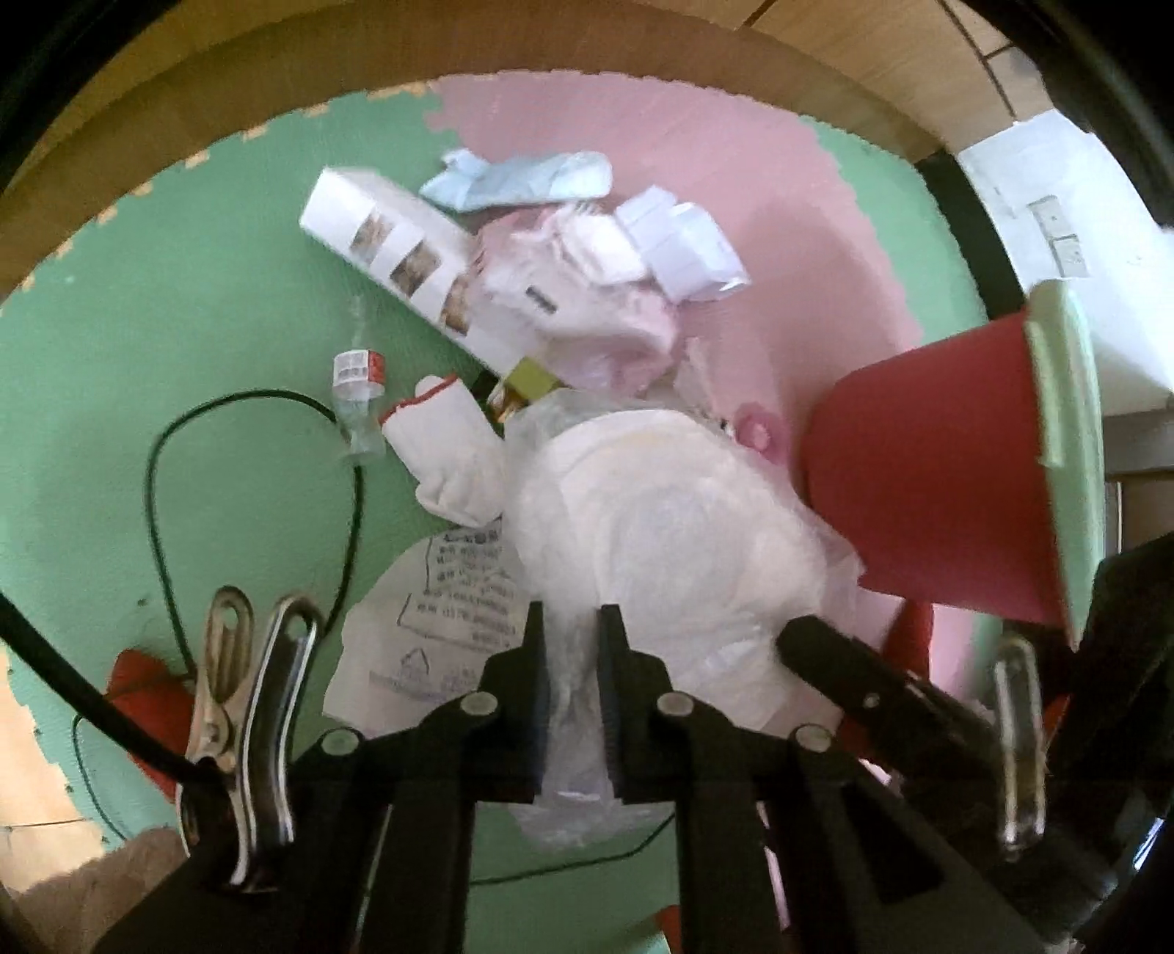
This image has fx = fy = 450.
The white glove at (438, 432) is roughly 5.0 centimetres across.
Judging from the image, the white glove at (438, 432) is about 8.1 centimetres long.
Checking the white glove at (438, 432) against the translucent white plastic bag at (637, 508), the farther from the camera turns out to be the white glove.
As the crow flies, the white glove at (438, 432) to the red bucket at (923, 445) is 29.2 centimetres.
